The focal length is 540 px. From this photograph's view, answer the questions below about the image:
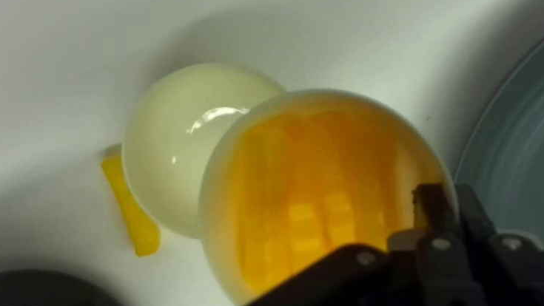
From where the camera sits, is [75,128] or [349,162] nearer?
[349,162]

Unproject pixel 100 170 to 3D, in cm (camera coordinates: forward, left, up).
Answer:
(28.0, 8.3, -0.8)

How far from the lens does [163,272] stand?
296 millimetres

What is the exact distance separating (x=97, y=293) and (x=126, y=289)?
16mm

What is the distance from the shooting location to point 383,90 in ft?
0.894

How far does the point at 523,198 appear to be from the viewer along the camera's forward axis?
28.6cm

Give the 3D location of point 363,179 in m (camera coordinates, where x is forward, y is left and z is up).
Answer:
(0.169, -0.029, -0.008)

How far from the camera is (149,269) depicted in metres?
0.295

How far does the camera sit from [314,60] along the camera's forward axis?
26.8 cm

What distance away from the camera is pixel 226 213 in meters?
0.179

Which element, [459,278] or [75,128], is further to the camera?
[75,128]

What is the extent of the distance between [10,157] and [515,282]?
0.245 meters

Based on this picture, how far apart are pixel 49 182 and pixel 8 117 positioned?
1.38 inches

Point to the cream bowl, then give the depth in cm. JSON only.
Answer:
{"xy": [165, 143], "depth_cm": 25.5}

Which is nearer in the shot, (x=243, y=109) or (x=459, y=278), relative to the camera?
(x=459, y=278)

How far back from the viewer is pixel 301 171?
0.566ft

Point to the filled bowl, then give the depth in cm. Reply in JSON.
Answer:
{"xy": [417, 154], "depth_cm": 16.6}

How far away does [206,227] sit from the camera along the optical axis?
0.602 ft

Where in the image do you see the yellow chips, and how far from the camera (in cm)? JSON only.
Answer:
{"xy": [318, 195], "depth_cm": 17.1}

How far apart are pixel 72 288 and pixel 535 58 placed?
24.5 centimetres
